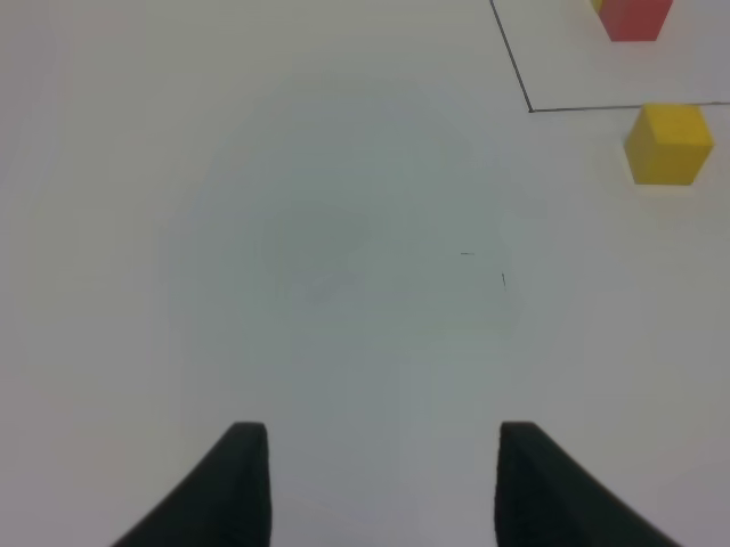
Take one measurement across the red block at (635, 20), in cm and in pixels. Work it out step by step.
True span ~ 4.2 cm
Edges: (602, 20), (663, 20)
Apparent span = 663 - 602 = 61 px
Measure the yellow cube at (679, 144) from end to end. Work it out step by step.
True span ~ 4.9 cm
Edges: (625, 144), (713, 144)
Apparent span = 713 - 625 = 88 px
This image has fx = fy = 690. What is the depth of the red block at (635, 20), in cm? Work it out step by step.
Distance from the camera = focal length * true span / apparent span = 690 * 4.2 / 61 = 47.5 cm
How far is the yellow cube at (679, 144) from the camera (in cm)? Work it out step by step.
Distance from the camera = focal length * true span / apparent span = 690 * 4.9 / 88 = 38.4 cm
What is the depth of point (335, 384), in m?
0.313
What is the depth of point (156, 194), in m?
0.393
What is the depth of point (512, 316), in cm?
34.1
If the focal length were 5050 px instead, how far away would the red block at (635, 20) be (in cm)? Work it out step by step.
Distance from the camera = focal length * true span / apparent span = 5050 * 4.2 / 61 = 347.7 cm
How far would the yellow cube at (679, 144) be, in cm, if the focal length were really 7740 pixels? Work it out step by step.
Distance from the camera = focal length * true span / apparent span = 7740 * 4.9 / 88 = 431.0 cm
